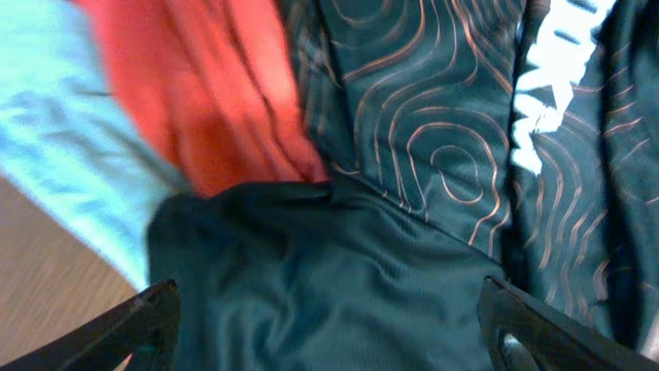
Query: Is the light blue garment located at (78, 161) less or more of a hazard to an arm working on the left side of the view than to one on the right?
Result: more
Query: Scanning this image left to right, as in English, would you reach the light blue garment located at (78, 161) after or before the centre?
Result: before
